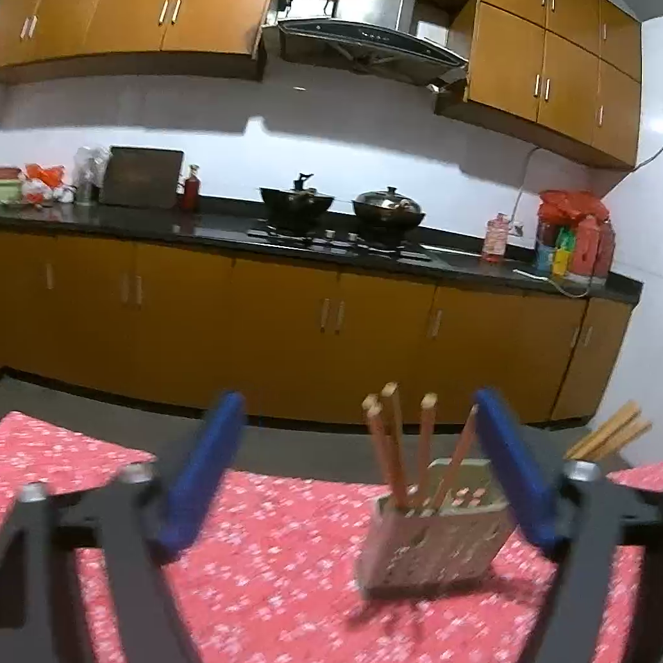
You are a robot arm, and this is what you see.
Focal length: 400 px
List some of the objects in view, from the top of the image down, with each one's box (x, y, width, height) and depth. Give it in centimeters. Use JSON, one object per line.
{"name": "wooden kitchen cabinet", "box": [468, 3, 76, 118], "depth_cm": 147.2}
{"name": "wooden kitchen cabinet", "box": [538, 32, 62, 112], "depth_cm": 158.2}
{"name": "wooden kitchen cabinet", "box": [593, 61, 48, 105], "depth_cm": 165.7}
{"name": "red plastic bag", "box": [538, 190, 72, 36], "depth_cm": 193.3}
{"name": "wooden kitchen cabinet", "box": [131, 244, 102, 164], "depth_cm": 136.3}
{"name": "wooden kitchen cabinet", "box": [217, 258, 120, 160], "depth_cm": 141.8}
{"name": "wooden kitchen cabinet", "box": [551, 299, 81, 121], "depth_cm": 171.1}

